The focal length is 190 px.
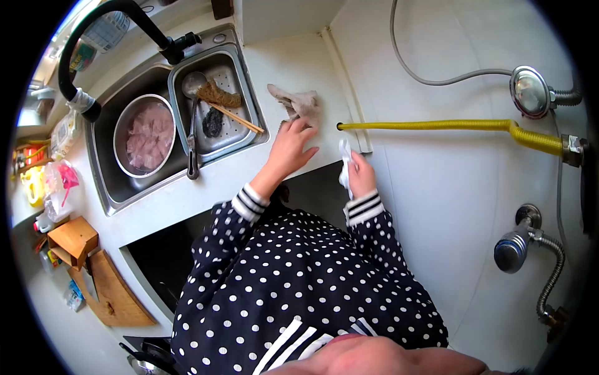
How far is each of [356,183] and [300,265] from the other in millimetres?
212

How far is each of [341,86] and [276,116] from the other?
0.693 ft

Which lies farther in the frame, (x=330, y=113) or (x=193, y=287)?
(x=330, y=113)

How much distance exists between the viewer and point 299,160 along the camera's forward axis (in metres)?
0.367

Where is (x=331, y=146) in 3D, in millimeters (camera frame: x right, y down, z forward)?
(76, -121, 505)

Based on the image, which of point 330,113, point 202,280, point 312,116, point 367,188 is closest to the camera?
point 202,280

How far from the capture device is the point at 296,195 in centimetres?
135.2

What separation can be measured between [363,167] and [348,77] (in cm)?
27.2

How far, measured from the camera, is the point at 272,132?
467 mm

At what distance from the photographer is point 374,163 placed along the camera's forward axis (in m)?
0.510

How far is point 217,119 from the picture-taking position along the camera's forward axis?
51.0cm

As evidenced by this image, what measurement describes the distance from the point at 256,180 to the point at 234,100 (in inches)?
12.26

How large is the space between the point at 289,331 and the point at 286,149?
0.299m

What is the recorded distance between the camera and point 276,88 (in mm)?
424

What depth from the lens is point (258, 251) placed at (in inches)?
11.35

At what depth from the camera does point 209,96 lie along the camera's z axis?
47.9 cm

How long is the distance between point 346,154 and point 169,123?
0.601 metres

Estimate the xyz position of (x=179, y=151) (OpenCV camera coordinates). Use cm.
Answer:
(-39.8, -12.8, 51.1)

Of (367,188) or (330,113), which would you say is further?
(330,113)

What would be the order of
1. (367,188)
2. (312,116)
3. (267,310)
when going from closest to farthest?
(267,310) → (367,188) → (312,116)

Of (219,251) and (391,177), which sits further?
(391,177)

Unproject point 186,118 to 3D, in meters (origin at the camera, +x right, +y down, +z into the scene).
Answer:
(-0.337, -0.210, 0.448)

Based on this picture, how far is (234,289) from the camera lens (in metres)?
0.204
